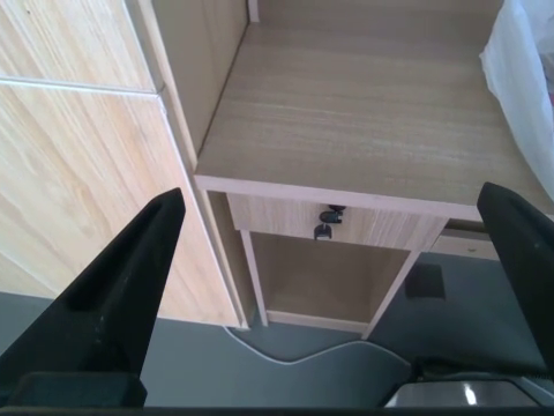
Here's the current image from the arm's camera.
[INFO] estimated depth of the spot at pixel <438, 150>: 46.5 centimeters.
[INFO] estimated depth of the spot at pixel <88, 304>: 8.7 centimeters.
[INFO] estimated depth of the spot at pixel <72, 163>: 47.4 centimeters.
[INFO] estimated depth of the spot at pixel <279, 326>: 104.6 centimeters.
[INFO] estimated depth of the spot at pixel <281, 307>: 94.2 centimeters.
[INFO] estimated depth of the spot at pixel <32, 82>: 37.6 centimeters.
